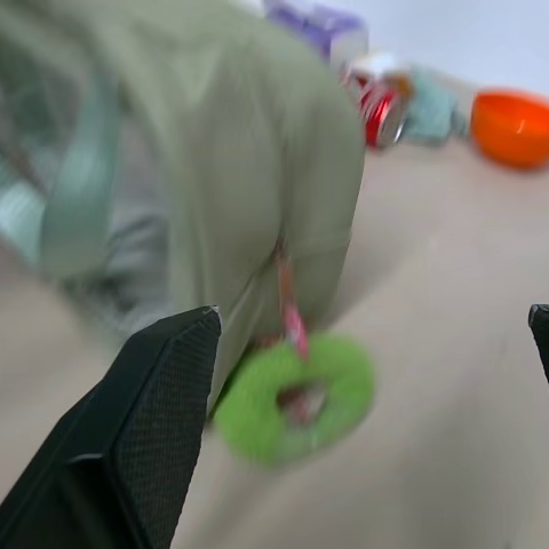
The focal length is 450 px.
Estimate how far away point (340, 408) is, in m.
0.22
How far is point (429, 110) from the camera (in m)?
0.49
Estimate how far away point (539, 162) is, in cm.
45.9
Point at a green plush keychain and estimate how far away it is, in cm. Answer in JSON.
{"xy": [300, 394], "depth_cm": 22.4}
